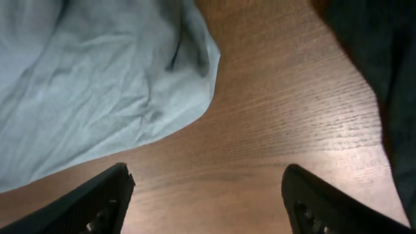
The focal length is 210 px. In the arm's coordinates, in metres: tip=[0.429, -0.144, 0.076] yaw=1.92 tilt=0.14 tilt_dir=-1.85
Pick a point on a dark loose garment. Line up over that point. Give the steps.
Dark loose garment: at (376, 58)
Where the gripper would land: (218, 123)
Gap right in the picture ≈ 0.100 m
Gap up in the picture ≈ 0.055 m
Picture right, in the arm's axes = (cos(yaw), sin(yaw)) = (cos(1.92), sin(1.92)) = (-0.342, 0.940)
Picture up, in the arm's axes = (-sin(yaw), cos(yaw)) = (-0.940, -0.342)
Move = gap right × picture right + gap up × picture up = 0.100 × (-0.342, 0.940) + 0.055 × (-0.940, -0.342) = (-0.086, 0.075) m
Target = tip + move = (0.429, -0.144) + (-0.086, 0.075) = (0.343, -0.069) m
Distance to move = √((-0.086)² + 0.075²) = 0.114 m
Lined up to begin with (within 0.02 m)? 0.114 ≥ 0.02, so no
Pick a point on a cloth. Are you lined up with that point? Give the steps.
Cloth: at (97, 84)
Where the gripper would land: (218, 123)
Gap right in the picture ≈ -0.101 m
Gap up in the picture ≈ 0.030 m
Picture right, in the arm's axes = (cos(yaw), sin(yaw)) = (cos(1.92), sin(1.92)) = (-0.342, 0.940)
Picture up, in the arm's axes = (-sin(yaw), cos(yaw)) = (-0.940, -0.342)
Move = gap right × picture right + gap up × picture up = -0.101 × (-0.342, 0.940) + 0.030 × (-0.940, -0.342) = (0.006, -0.105) m
Target = tip + move = (0.429, -0.144) + (0.006, -0.105) = (0.435, -0.249) m
Distance to move = √(0.006² + (-0.105)²) = 0.105 m
Lined up (within 0.02 m)? 0.105 ≥ 0.02, so no
